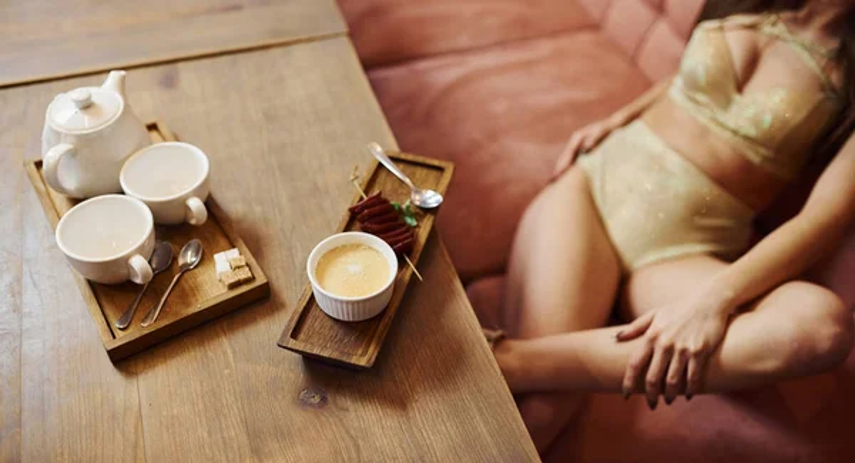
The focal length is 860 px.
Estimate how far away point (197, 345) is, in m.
0.814
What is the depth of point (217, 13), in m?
1.173
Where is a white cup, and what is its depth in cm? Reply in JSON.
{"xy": [109, 240], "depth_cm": 84.5}
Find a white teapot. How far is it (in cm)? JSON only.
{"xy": [90, 138], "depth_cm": 84.1}
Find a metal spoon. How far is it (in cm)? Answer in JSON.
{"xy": [184, 265], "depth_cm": 85.0}
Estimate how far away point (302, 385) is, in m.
0.792
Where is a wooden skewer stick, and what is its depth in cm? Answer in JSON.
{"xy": [364, 195], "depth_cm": 92.5}
